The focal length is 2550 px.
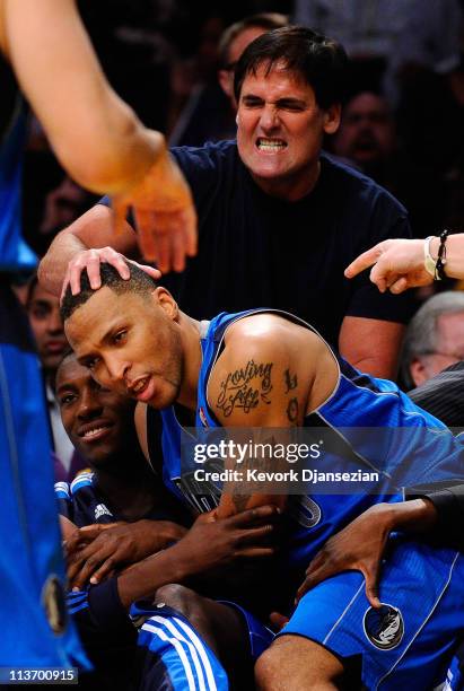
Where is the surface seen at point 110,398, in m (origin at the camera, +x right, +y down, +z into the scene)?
(-0.32, 0.14, 6.73)

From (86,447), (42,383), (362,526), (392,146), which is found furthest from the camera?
(392,146)

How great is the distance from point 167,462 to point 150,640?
84 centimetres

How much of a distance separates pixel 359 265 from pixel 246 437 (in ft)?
1.79

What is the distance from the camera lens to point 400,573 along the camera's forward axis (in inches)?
219

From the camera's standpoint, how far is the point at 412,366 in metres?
8.35

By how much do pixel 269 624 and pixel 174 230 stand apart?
211 cm

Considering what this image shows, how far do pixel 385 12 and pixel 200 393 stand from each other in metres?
6.71

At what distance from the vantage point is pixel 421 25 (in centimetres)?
1205

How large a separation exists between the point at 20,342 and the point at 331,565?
2.03 meters

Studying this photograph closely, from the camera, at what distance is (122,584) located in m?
5.79

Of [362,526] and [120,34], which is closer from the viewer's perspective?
[362,526]

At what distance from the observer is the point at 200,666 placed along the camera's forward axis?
510cm

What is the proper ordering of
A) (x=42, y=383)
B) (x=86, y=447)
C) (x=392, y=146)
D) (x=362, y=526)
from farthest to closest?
1. (x=392, y=146)
2. (x=86, y=447)
3. (x=362, y=526)
4. (x=42, y=383)

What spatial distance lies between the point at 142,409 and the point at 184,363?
0.59 metres

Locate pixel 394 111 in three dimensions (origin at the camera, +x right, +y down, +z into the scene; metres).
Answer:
(0.76, -1.09, 11.84)

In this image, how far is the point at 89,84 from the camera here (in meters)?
3.41

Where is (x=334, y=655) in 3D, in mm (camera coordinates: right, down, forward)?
(213, 643, 5285)

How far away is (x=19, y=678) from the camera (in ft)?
14.3

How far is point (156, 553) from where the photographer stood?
587cm

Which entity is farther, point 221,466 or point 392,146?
point 392,146

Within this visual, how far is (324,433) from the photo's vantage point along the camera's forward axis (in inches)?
224
